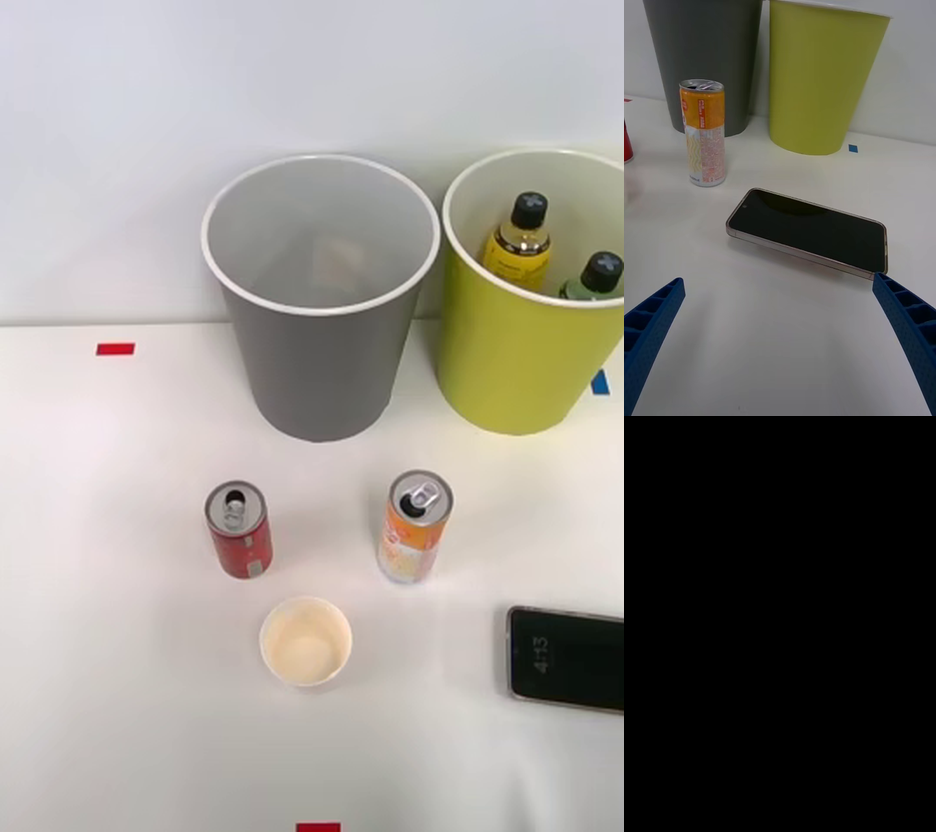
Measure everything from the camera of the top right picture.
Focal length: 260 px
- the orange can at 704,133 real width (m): 0.049
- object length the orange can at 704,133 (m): 0.139
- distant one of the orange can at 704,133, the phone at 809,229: orange can
